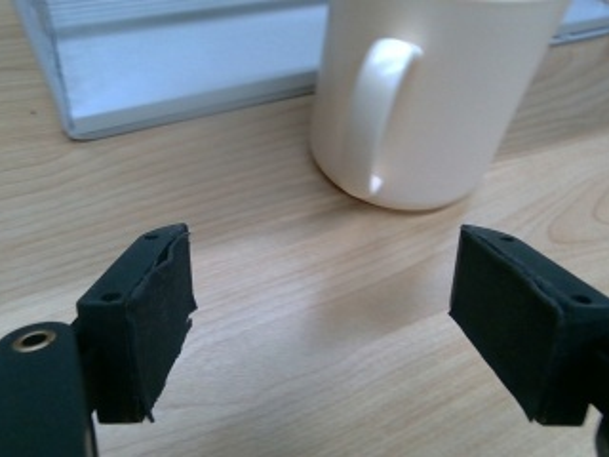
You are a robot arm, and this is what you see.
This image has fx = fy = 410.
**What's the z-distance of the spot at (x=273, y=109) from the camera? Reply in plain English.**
The depth is 23.2 cm.

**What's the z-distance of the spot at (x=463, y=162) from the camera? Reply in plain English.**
The depth is 16.8 cm.

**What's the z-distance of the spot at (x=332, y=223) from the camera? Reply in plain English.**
The depth is 18.1 cm.

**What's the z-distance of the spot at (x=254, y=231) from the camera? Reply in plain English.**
The depth is 17.4 cm.

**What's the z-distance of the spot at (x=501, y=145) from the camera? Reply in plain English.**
The depth is 22.7 cm.

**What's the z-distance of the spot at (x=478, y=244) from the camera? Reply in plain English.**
The depth is 9.2 cm.

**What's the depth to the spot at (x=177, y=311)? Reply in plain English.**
8.8 cm or so.

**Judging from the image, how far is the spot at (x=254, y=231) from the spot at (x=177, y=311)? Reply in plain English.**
Roughly 8.8 cm.

